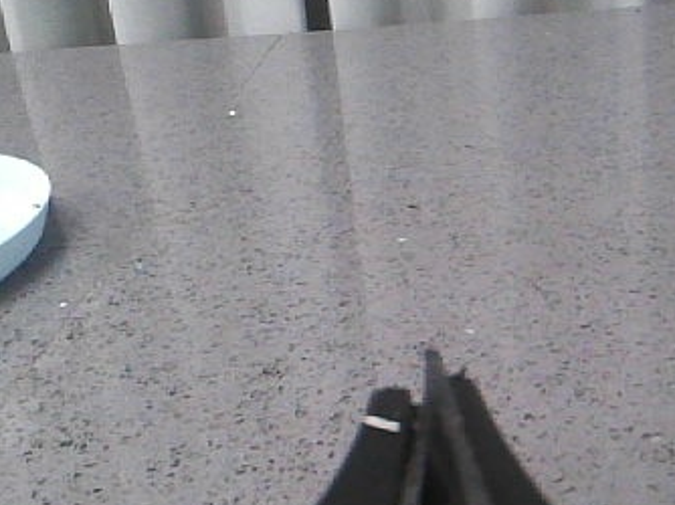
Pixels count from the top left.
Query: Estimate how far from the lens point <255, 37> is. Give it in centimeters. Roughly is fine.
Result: 77 centimeters or so.
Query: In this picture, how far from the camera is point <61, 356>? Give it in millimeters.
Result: Approximately 353 millimeters.
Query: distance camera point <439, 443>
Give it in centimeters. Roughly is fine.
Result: I'd estimate 10 centimeters.
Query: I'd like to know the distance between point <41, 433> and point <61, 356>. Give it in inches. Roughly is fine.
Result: It's about 2 inches.
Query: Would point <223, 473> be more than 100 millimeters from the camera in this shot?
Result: Yes
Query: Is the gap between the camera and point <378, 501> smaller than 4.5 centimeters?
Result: No
